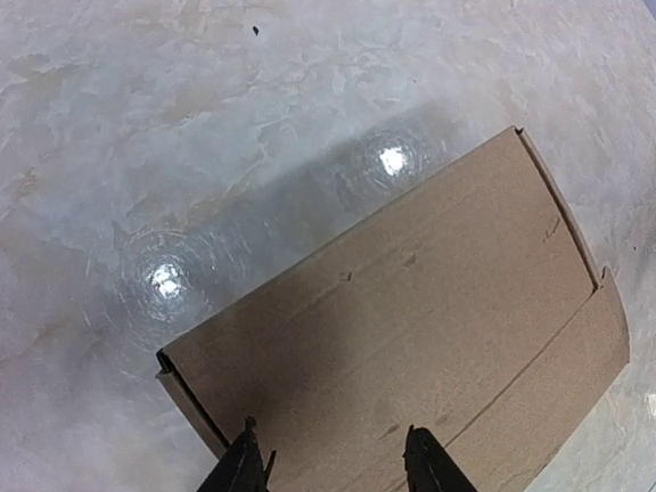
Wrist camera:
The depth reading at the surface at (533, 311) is 6.2 inches.
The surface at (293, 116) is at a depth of 7.8 inches.
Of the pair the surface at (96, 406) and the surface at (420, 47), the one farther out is the surface at (420, 47).
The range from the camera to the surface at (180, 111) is 7.2 inches.
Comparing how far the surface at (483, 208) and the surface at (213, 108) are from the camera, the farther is the surface at (213, 108).
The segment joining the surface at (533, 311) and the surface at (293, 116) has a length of 5.8 inches.
